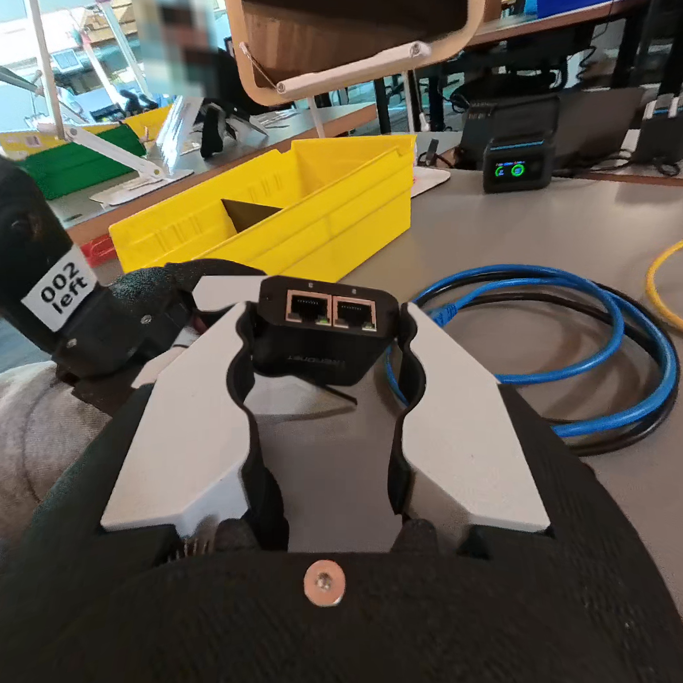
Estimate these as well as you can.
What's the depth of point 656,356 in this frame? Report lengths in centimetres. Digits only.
22.0
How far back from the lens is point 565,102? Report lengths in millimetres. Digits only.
499
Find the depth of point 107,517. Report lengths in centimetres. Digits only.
6.1
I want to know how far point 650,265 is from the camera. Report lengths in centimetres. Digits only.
27.4
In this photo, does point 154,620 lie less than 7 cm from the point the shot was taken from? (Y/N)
Y.
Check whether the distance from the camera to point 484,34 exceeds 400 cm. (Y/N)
N.
